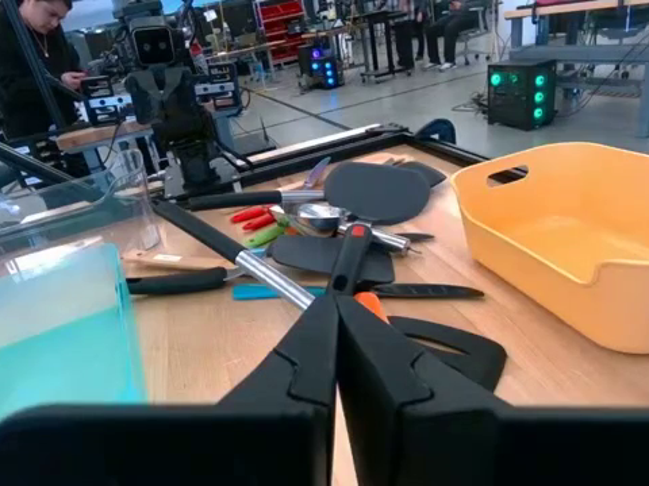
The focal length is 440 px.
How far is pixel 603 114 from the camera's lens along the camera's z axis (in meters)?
3.493

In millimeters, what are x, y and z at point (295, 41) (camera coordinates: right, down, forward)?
(-359, -2450, 5274)

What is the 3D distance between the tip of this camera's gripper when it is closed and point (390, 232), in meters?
0.357

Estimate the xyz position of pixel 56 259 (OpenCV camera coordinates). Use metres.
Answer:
(-0.280, 0.018, 0.439)

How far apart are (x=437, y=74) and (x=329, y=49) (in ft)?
4.565

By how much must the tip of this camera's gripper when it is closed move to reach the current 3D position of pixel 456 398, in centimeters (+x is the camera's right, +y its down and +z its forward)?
(1.4, 0.3, -4.9)

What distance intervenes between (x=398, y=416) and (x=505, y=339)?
295 millimetres

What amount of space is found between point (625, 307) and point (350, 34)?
5.962m

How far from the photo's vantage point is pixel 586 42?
11.715 feet

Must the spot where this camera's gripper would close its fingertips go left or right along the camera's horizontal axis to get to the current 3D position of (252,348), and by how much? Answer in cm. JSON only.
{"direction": "left", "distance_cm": 6.4}

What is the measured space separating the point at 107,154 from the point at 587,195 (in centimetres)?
191.7

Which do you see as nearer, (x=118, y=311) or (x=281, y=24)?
(x=118, y=311)

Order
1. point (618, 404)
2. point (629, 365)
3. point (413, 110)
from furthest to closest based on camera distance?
point (413, 110), point (629, 365), point (618, 404)

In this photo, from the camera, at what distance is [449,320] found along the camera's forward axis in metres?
0.354

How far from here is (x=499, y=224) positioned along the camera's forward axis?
1.451 feet

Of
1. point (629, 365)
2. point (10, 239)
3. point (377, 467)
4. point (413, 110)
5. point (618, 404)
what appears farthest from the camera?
point (413, 110)

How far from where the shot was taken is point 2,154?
606 millimetres

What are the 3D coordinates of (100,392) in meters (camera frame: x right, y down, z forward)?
(-0.180, 0.120, 0.341)

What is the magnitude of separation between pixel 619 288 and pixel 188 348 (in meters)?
0.317

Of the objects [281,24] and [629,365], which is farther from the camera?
[281,24]

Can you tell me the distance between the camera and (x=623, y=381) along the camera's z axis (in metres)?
0.279

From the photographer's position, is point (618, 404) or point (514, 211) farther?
point (514, 211)

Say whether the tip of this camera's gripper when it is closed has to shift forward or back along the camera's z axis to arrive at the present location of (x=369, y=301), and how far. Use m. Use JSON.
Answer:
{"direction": "forward", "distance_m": 0.254}

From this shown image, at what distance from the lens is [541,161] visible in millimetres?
433

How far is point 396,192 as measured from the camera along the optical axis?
550mm

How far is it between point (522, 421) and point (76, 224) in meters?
0.598

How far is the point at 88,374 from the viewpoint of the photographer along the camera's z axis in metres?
0.362
